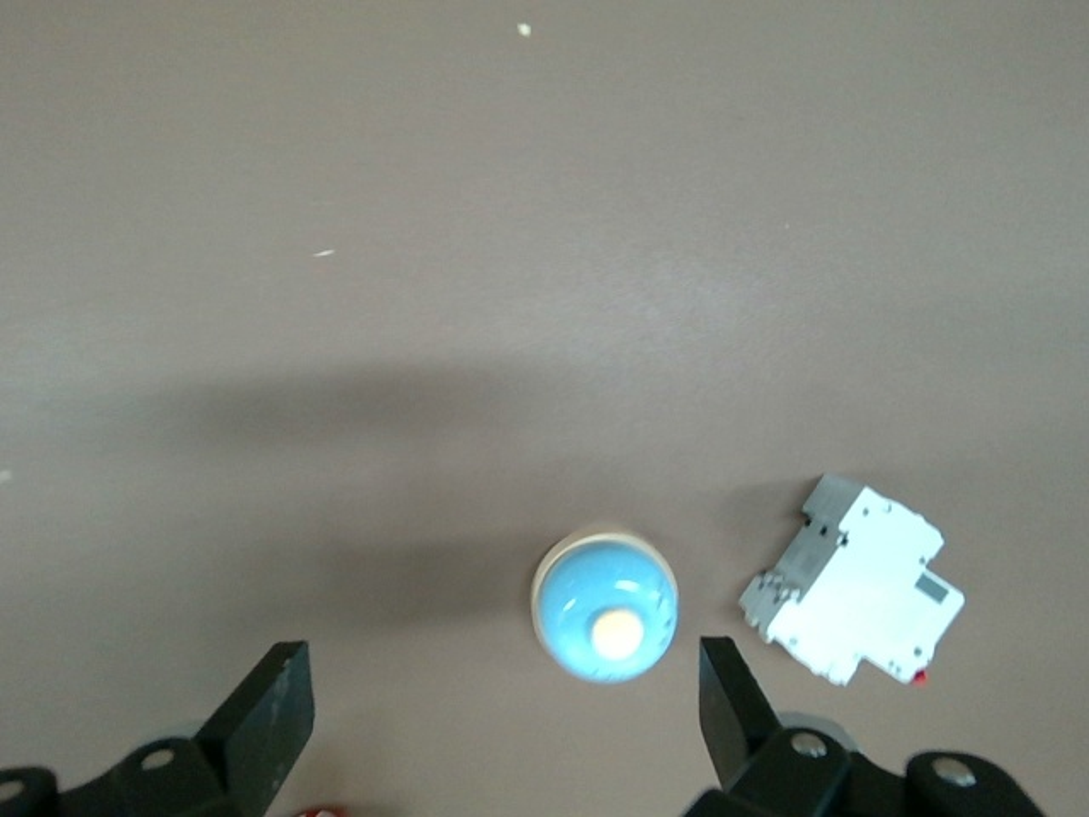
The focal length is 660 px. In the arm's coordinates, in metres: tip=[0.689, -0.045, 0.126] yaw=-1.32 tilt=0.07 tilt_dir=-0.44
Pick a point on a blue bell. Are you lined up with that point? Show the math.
Blue bell: pixel (608, 608)
Going straight down, the gripper lands at: (507, 527)
Gap right in the image ≈ 0.039 m
Gap up in the image ≈ -0.024 m
Image right, in the arm's axes = (cos(yaw), sin(yaw)) = (cos(-1.32), sin(-1.32)) = (0.248, -0.969)
Image up, in the arm's axes = (-sin(yaw), cos(yaw)) = (0.969, 0.248)
Move = gap right × image right + gap up × image up = 0.039 × (0.248, -0.969) + (-0.024) × (0.969, 0.248) = (-0.014, -0.044) m
Goal = tip + move = (0.689, -0.045) + (-0.014, -0.044) = (0.675, -0.089) m
Distance to move = √((-0.014)² + (-0.044)²) = 0.046 m
Lined up (within 0.02 m)? 0.046 ≥ 0.02, so no
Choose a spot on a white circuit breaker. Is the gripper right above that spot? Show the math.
White circuit breaker: pixel (853, 584)
Going straight down, the gripper lands at: (507, 527)
Gap right in the image ≈ 0.142 m
Gap up in the image ≈ -0.020 m
Image right, in the arm's axes = (cos(yaw), sin(yaw)) = (cos(-1.32), sin(-1.32)) = (0.248, -0.969)
Image up, in the arm's axes = (-sin(yaw), cos(yaw)) = (0.969, 0.248)
Move = gap right × image right + gap up × image up = 0.142 × (0.248, -0.969) + (-0.020) × (0.969, 0.248) = (0.016, -0.143) m
Goal = tip + move = (0.689, -0.045) + (0.016, -0.143) = (0.705, -0.188) m
Distance to move = √(0.016² + (-0.143)²) = 0.144 m
Lined up (within 0.02 m)? 0.144 ≥ 0.02, so no
